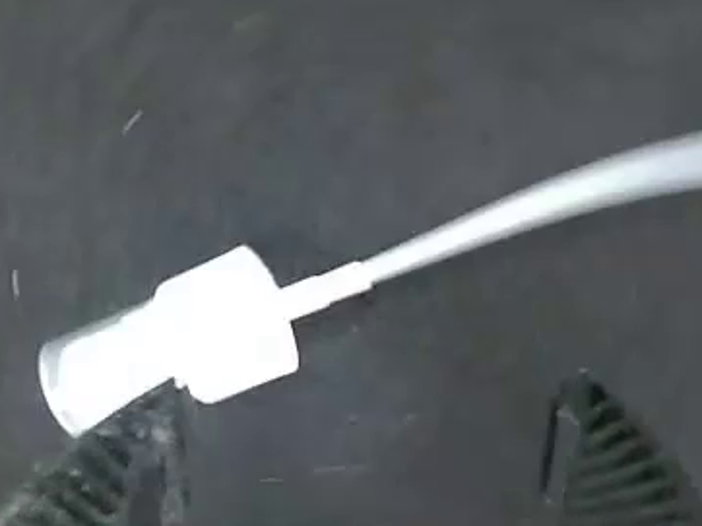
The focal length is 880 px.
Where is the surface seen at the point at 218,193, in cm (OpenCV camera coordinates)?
(-2.3, -1.2, 15.4)

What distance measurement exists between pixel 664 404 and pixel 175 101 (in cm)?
11.4

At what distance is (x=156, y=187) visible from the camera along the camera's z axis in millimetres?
152

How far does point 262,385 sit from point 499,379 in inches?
1.82

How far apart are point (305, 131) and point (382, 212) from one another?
0.068ft

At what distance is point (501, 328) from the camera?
0.170 meters

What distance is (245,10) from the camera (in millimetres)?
143

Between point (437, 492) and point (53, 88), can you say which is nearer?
point (53, 88)

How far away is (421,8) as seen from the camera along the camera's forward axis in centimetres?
14.8

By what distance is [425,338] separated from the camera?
6.61 inches

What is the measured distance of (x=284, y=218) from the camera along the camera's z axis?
0.515 ft

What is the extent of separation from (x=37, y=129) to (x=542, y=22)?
0.284 ft

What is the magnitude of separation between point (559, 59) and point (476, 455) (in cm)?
7.9

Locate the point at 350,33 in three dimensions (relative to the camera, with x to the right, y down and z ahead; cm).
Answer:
(0.0, -3.8, 14.8)

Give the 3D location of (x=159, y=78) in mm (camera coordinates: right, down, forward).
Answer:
(-32, -31, 145)

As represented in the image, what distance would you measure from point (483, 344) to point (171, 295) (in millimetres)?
60

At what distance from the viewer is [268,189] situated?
155 millimetres

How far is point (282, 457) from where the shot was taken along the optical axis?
174 millimetres

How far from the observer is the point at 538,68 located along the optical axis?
0.510ft
